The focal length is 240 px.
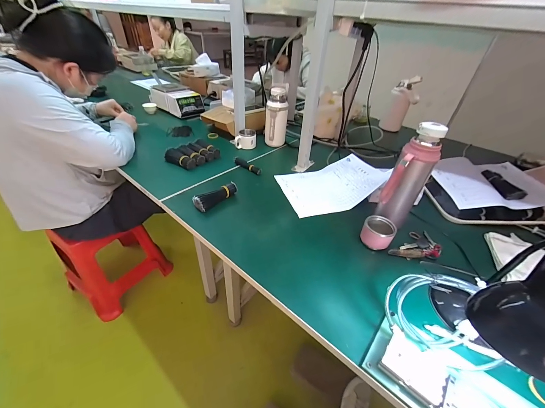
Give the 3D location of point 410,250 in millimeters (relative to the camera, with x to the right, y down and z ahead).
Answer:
(314, 105, 536)

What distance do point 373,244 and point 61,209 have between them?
0.977m

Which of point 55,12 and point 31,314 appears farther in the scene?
point 31,314

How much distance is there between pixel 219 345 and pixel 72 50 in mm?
1248

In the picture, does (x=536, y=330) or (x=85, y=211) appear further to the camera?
(x=85, y=211)

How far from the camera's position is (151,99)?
121.8 centimetres

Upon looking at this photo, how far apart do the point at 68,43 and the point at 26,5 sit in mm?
102

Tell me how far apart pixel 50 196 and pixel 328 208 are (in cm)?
87.7

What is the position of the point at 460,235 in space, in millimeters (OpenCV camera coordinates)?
(481, 81, 602)

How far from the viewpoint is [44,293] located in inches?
46.17

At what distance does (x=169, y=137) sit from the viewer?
3.201ft

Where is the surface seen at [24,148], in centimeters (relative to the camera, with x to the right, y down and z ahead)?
(-71.9, -16.0, 68.3)

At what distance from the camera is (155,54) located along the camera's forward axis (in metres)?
2.141

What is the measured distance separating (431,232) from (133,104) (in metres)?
1.513

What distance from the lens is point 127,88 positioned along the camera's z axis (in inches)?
61.08

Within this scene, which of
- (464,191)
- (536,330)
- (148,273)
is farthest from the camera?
(148,273)

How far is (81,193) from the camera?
80.4cm

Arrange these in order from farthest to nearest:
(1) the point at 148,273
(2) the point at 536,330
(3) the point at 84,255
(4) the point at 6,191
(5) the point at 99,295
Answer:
(1) the point at 148,273, (5) the point at 99,295, (3) the point at 84,255, (4) the point at 6,191, (2) the point at 536,330

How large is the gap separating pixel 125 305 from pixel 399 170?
52.81 inches

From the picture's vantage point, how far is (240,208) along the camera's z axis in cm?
73.2

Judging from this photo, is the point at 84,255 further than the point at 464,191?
Yes

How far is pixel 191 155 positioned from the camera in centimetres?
79.2

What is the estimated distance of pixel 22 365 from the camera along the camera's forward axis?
0.889 m
